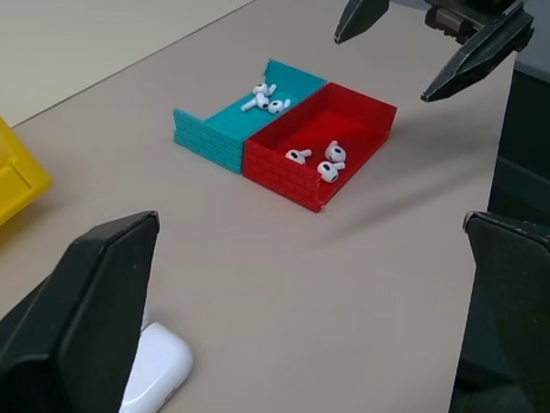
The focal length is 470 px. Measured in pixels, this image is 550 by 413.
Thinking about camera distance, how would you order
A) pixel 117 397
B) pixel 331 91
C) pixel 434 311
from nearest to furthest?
pixel 117 397, pixel 434 311, pixel 331 91

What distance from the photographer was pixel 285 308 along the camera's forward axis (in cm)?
27.5

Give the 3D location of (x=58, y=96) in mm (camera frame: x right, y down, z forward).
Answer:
(-201, -103, 426)

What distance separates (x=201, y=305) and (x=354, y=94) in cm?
25.4

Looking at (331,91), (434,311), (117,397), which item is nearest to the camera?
(117,397)

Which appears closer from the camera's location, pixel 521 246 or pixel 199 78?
pixel 521 246

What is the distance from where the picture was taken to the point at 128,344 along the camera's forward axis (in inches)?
3.21

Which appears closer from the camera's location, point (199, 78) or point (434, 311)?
point (434, 311)

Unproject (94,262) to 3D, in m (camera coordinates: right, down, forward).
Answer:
(-0.028, 0.009, 0.073)

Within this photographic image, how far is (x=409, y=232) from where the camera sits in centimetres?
33.9

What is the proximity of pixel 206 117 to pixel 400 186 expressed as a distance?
0.18m

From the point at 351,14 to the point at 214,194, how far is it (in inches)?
6.13

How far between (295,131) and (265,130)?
0.05 meters

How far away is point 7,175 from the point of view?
27.0 cm

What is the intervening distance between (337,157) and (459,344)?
17.7 cm

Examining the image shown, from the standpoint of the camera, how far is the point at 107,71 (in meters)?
0.47

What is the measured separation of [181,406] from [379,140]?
0.948ft

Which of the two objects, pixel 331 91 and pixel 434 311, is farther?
pixel 331 91

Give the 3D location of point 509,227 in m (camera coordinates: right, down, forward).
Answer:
(0.045, 0.004, 0.090)

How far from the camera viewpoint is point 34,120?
0.40 metres

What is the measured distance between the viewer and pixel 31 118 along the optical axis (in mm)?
403

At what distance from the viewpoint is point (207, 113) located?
1.415ft

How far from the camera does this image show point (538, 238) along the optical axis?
8.1 centimetres
